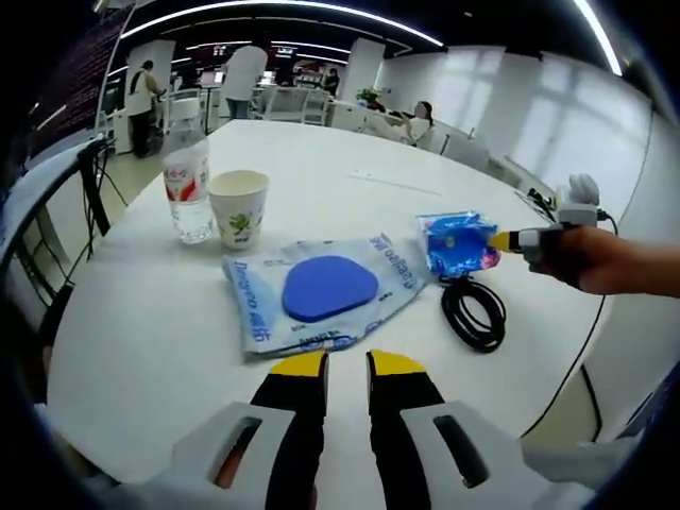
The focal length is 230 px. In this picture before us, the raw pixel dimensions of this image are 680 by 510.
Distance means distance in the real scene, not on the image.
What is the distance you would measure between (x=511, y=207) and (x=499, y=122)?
252.8 centimetres

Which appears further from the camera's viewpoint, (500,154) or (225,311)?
(500,154)

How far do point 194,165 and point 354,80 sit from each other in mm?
6347

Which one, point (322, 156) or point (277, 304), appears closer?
point (277, 304)

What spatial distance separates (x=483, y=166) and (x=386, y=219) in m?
1.805

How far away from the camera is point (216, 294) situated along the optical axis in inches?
8.07

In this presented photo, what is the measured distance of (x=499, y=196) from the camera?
88.3 cm

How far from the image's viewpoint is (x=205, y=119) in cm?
226.0

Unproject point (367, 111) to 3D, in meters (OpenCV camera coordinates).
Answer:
(0.277, -2.050, 2.739)

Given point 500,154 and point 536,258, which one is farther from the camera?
point 500,154

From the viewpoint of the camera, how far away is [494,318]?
0.262 m

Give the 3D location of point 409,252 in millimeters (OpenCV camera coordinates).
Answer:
(96, -4, 339)

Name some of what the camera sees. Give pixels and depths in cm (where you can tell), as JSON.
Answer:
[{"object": "paper cup", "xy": [239, 210], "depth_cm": 21.7}, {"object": "round white table", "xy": [137, 339]}, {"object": "blue plastic packet", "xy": [455, 243], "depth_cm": 30.9}, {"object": "chair", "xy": [316, 107], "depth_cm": 257.8}, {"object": "black cable coil", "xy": [474, 315]}, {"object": "thin strip", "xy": [388, 183], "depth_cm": 54.3}]

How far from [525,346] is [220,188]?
47.0cm

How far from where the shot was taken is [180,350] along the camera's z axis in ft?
0.489

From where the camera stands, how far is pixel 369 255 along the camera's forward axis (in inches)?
11.35

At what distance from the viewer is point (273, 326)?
0.623 feet

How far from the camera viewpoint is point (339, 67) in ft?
14.912
